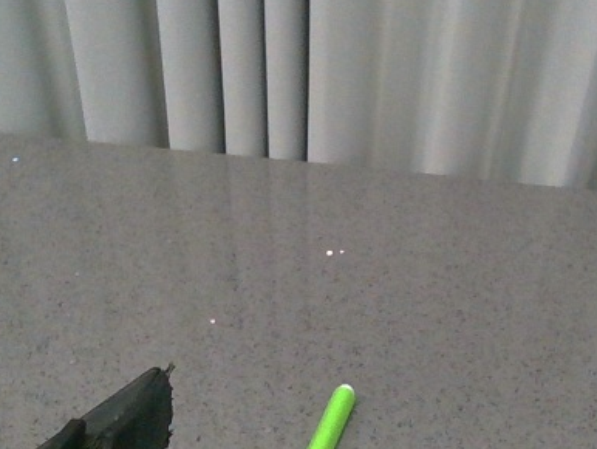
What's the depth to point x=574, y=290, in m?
It's roughly 0.509 m from the lens.
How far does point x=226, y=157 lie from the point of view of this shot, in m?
0.767 m, roughly.
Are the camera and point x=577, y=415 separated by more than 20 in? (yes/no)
No.
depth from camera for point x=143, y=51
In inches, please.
Maybe 29.0 in.
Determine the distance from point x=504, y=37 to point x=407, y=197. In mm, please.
Approximately 197 mm.
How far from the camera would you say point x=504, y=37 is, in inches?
25.5 in from the camera.
